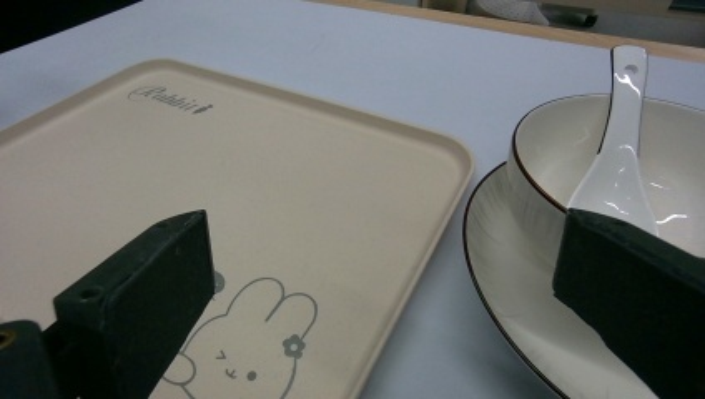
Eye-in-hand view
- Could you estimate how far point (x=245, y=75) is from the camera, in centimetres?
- Around 38.3 centimetres.
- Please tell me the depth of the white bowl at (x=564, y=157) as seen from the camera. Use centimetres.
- Around 20.6 centimetres.
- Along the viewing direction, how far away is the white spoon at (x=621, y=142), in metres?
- Around 0.192 metres.
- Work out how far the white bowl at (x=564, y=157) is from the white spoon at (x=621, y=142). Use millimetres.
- Around 27 millimetres.
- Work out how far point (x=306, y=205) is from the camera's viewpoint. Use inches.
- Around 9.7 inches.
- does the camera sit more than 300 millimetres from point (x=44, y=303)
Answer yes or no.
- No.
